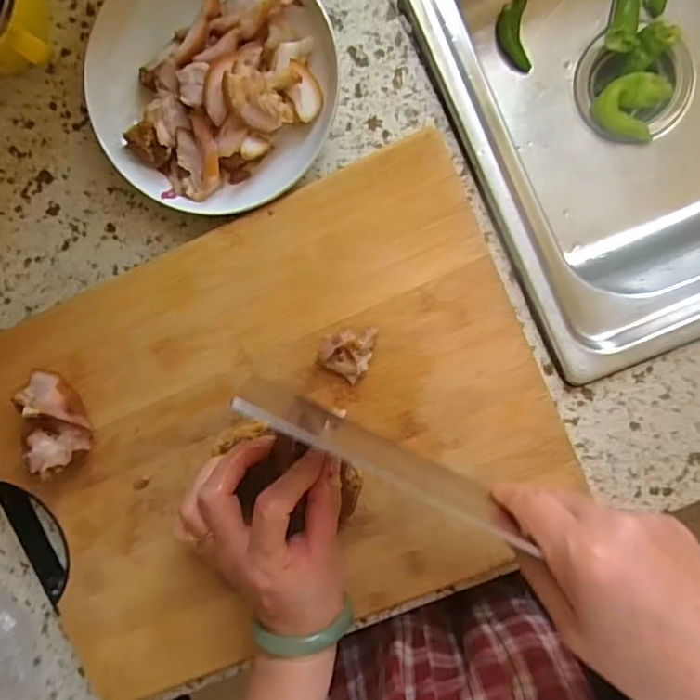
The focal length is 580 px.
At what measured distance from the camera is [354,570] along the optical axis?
0.413 meters

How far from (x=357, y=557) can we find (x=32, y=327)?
28.4cm

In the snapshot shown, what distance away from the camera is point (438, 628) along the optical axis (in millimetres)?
467

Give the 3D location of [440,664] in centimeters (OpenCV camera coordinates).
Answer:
(6.5, 22.4, 41.4)

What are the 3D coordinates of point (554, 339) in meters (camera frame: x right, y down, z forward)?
(0.140, -0.007, 0.396)

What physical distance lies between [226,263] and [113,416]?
13.8 cm

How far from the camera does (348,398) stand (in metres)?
0.399

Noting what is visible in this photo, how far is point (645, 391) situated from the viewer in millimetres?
406

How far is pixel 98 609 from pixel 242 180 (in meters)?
0.331

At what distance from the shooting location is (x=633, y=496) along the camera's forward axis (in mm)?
414

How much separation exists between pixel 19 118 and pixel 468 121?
1.049 feet

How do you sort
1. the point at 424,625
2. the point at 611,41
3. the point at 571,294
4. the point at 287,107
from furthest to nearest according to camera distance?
the point at 611,41 > the point at 424,625 > the point at 571,294 > the point at 287,107

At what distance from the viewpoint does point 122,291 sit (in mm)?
407

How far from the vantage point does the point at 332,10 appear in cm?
39.1

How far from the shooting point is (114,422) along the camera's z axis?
41.5cm

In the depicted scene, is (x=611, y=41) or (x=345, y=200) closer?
(x=345, y=200)

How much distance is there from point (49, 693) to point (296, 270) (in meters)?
0.405

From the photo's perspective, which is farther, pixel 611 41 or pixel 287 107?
pixel 611 41

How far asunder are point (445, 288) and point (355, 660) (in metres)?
0.325

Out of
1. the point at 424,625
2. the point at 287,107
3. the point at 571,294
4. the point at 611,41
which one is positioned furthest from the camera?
the point at 611,41

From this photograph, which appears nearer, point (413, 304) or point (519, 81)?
point (413, 304)

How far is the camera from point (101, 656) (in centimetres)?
43.8

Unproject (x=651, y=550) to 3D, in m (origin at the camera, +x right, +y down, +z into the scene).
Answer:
(0.131, 0.087, 0.252)
